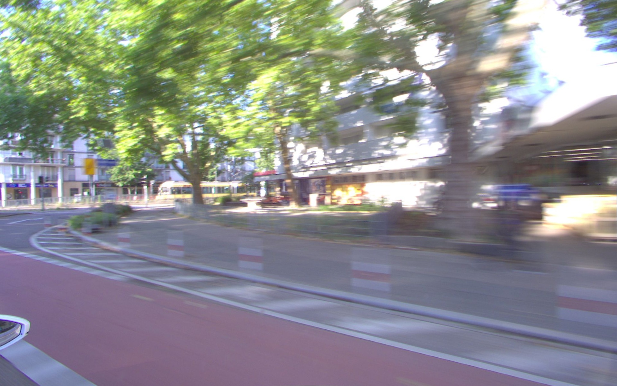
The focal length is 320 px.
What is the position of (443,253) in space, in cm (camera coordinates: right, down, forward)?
(294, 116, 688)

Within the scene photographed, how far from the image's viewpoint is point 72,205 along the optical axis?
1355 inches

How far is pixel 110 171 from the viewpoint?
198 feet

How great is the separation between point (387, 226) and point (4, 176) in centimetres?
6943

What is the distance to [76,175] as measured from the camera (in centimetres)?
6262

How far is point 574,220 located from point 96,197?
200 ft

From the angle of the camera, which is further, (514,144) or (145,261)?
(514,144)

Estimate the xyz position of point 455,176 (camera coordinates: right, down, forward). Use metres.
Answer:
(3.35, -0.50, 7.22)

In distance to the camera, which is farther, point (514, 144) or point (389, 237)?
point (514, 144)

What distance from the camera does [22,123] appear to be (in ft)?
69.2

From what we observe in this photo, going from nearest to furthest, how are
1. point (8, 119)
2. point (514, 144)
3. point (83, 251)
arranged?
point (83, 251) → point (514, 144) → point (8, 119)

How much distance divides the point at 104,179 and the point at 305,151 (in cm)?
5008

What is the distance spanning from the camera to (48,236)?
11754 mm

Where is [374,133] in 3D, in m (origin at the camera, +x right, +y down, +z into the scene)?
(5.50, -5.22, 26.41)

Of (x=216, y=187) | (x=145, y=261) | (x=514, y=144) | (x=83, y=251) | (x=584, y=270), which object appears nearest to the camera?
(x=584, y=270)

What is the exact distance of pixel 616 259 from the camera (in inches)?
247

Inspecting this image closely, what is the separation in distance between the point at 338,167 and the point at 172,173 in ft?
182

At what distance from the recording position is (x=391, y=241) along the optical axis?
26.4 feet

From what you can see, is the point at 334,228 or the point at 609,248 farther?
the point at 334,228

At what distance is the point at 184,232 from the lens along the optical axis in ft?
39.8

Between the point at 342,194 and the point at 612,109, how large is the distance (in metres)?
23.1

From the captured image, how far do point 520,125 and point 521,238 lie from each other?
5.38 m

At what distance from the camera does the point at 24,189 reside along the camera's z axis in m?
61.6
